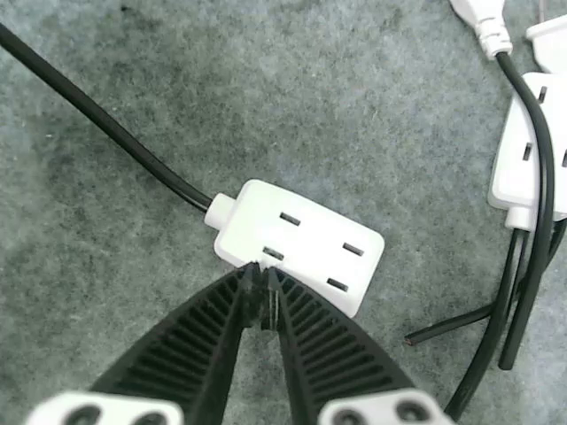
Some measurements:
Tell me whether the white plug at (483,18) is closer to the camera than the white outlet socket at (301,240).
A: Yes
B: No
B
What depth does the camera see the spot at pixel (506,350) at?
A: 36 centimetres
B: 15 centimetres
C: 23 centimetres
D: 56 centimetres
B
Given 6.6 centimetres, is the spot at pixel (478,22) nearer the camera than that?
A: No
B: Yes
A
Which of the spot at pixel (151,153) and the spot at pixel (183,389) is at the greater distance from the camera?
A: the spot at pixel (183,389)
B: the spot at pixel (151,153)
B
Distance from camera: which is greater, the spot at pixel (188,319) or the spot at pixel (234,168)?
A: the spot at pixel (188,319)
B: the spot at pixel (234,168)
B
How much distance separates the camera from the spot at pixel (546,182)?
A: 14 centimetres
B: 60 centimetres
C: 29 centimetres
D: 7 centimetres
A
